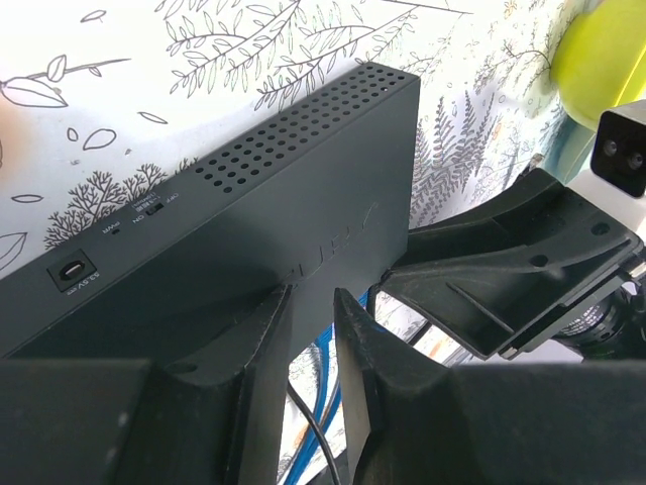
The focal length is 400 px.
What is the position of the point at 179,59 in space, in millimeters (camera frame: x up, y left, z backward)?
(50, 36, -105)

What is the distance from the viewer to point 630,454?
0.03 meters

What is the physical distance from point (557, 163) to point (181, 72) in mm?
486

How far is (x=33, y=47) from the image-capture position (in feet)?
0.27

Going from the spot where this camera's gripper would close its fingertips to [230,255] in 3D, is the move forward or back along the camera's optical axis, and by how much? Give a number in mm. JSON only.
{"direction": "back", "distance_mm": 31}

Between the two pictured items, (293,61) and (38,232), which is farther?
(293,61)

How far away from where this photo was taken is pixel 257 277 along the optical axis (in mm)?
133

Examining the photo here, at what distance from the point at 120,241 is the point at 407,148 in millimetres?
116

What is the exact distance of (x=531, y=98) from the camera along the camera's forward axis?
31.8 cm

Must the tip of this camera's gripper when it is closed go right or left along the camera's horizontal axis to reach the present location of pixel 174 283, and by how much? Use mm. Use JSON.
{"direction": "left", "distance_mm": 37}

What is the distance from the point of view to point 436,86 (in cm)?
20.5

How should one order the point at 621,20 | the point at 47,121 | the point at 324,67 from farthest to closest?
the point at 621,20, the point at 324,67, the point at 47,121

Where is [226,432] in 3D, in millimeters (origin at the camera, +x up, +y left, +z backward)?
(-25, 12, -54)

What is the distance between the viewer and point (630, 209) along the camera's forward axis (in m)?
0.21

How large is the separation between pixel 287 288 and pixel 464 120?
0.18 meters

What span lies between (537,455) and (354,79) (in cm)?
14.3

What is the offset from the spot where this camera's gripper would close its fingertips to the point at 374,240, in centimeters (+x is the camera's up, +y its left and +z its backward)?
(2.0, -2.9, -3.3)

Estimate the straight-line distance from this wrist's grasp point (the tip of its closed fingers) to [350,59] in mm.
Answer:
91

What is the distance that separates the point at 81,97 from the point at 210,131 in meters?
0.04

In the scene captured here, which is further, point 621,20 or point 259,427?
point 621,20

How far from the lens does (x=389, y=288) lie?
210 millimetres

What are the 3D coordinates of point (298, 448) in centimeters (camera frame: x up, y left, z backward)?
(-16.4, 1.4, -32.1)

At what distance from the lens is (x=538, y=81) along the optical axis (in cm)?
31.2

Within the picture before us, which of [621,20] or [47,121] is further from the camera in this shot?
[621,20]

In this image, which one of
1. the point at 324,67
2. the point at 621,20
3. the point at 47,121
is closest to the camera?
the point at 47,121

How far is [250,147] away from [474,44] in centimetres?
15.9

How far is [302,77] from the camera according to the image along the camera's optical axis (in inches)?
5.43
